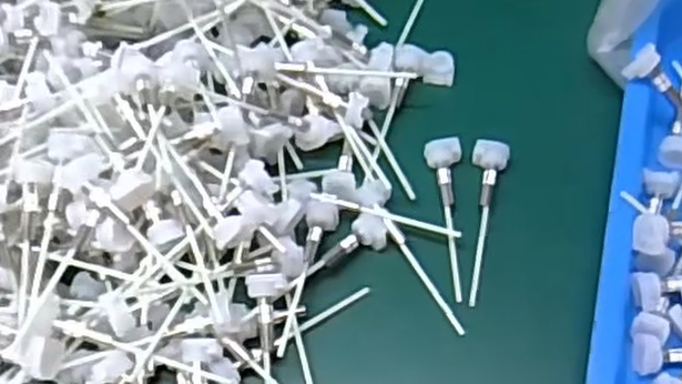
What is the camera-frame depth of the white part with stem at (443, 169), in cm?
40.7
